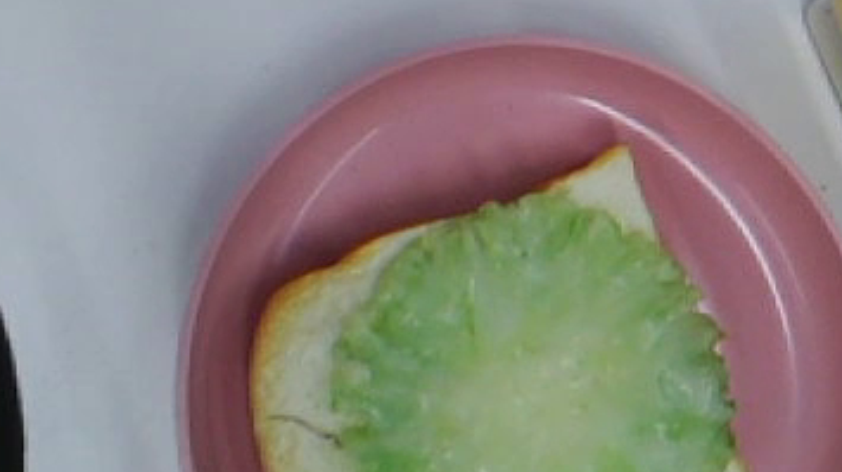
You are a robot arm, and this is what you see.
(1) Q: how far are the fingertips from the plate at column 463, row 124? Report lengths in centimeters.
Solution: Approx. 25.1 centimeters
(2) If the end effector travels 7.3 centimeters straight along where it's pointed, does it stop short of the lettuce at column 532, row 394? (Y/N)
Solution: Y
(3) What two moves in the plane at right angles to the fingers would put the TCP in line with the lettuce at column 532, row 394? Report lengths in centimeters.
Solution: 1.5 centimeters right, then 13.6 centimeters down
